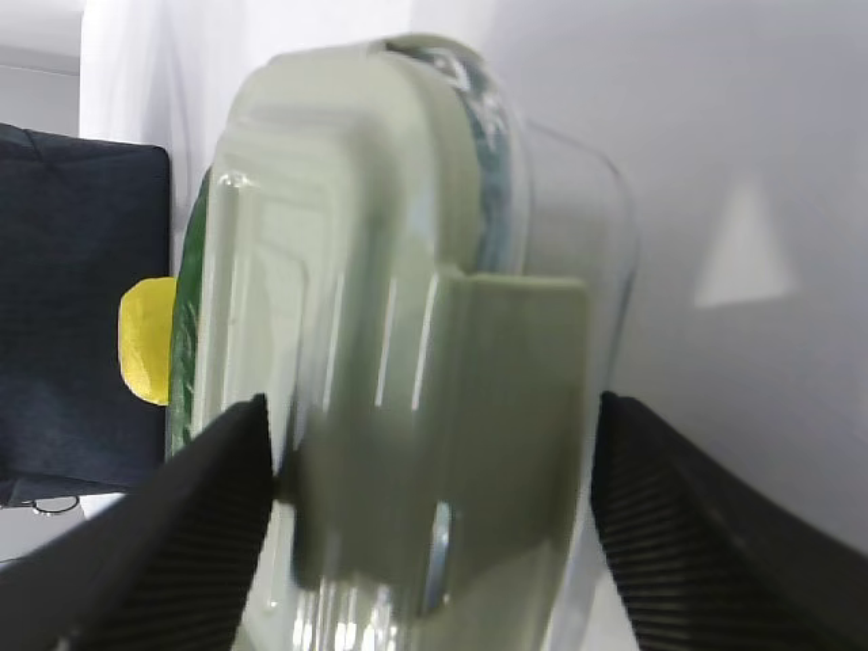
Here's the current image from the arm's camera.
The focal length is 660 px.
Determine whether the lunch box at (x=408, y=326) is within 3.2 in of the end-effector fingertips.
Yes.

